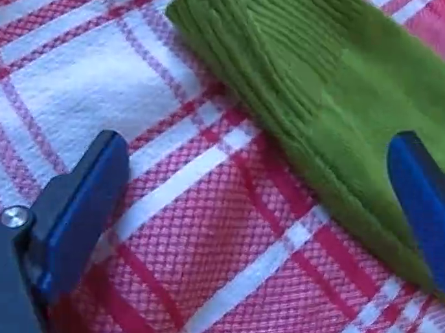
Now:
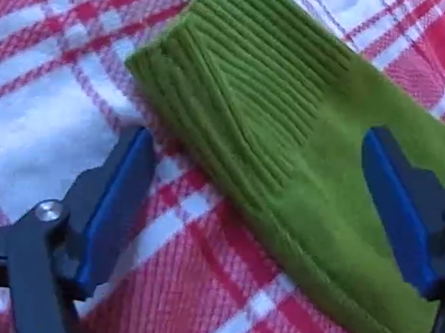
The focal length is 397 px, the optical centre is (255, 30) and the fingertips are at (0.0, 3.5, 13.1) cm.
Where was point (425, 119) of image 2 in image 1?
out of view
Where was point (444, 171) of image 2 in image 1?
out of view
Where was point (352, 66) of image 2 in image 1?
[372, 20]
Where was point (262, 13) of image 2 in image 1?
out of view
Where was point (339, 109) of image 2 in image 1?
[362, 56]
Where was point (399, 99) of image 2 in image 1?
[418, 50]
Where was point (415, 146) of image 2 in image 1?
[436, 88]
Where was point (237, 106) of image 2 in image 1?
[269, 49]
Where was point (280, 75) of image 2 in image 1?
[306, 24]
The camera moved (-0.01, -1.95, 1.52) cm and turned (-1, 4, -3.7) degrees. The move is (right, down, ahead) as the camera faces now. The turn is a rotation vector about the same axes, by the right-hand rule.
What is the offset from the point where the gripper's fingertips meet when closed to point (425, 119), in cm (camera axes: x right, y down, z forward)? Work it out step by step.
Match in image 1: out of view, so can't triangulate
Estimated depth ≈ 15.5 cm
Right of the camera ≈ 7.2 cm
Down from the camera ≈ 3.8 cm
From the fingertips = (right, down, depth) - fingertips = (7.2, 3.8, 15.5) - (0.0, 3.5, 13.1) = (7.2, 0.3, 2.4) cm
Between the fingers? no
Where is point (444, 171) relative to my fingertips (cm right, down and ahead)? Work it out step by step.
Match in image 1: out of view, so can't triangulate
Estimated depth ≈ 14.5 cm
Right of the camera ≈ 7.9 cm
Down from the camera ≈ 5.9 cm
From the fingertips = (right, down, depth) - fingertips = (7.9, 5.9, 14.5) - (0.0, 3.5, 13.1) = (7.9, 2.4, 1.4) cm
Between the fingers? no
